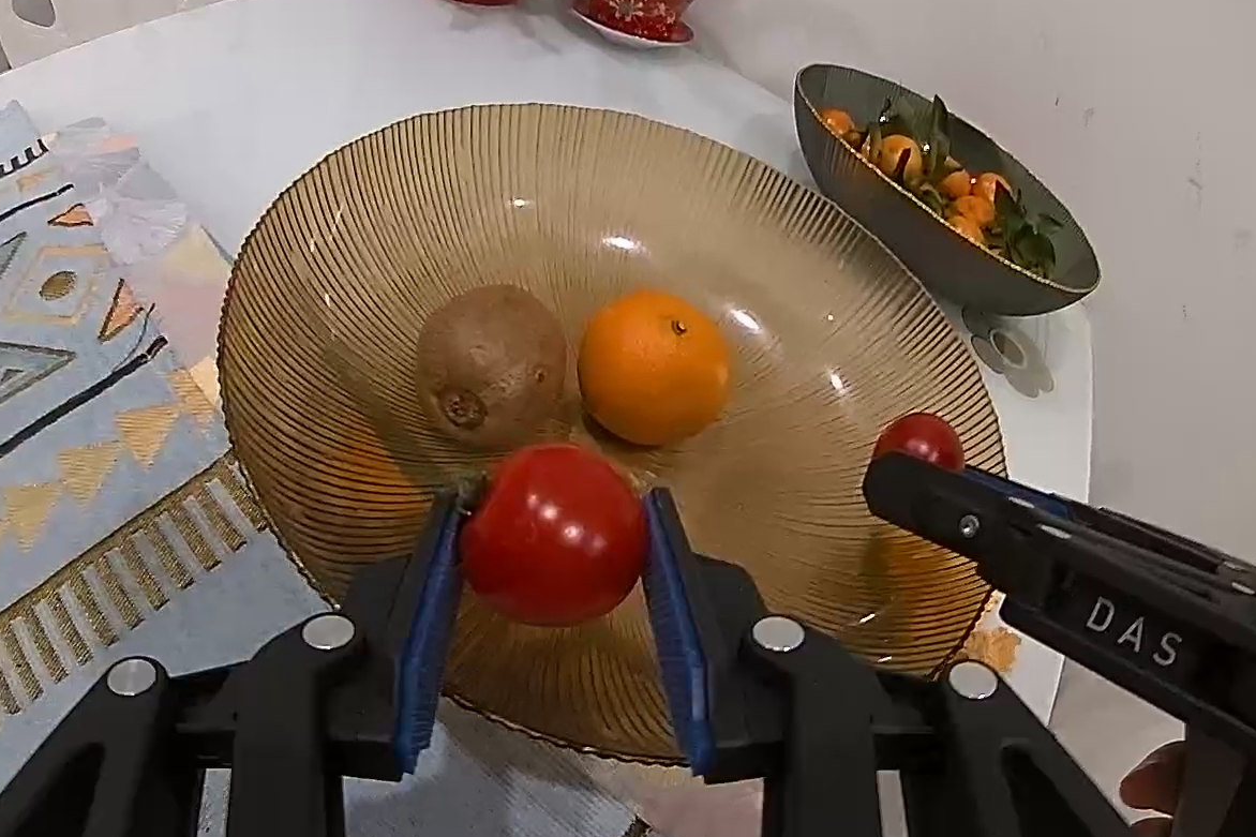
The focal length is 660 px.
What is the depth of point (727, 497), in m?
0.244
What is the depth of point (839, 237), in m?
0.281
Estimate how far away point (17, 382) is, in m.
0.191
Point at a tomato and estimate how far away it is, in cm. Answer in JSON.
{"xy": [554, 547], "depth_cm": 10.1}
